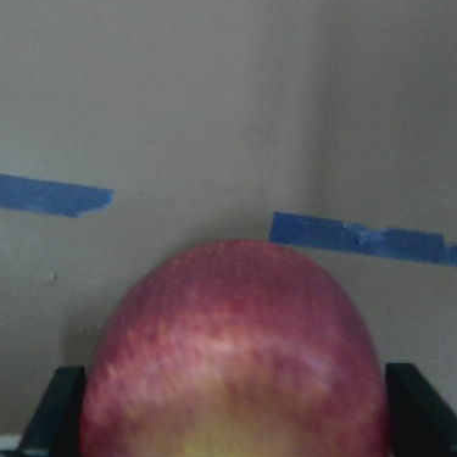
wrist cam up-down from the gripper's centerline to the apple at pixel <235, 361> (centimetres): up by 2.4
distance from camera to the apple at pixel <235, 361> (centimetres): 12.0
